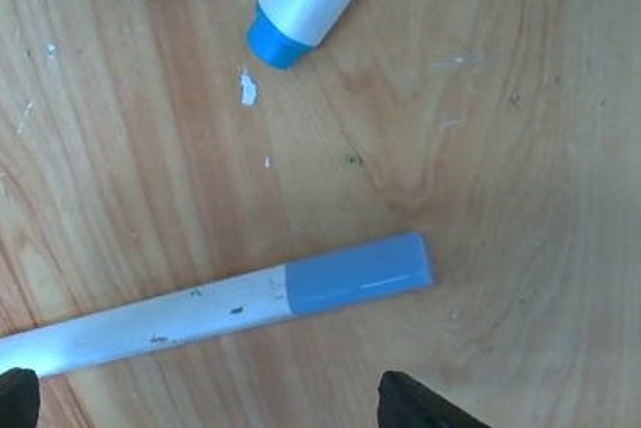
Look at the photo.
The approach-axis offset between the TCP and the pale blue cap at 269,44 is 2.7 cm.
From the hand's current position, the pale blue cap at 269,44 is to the right.
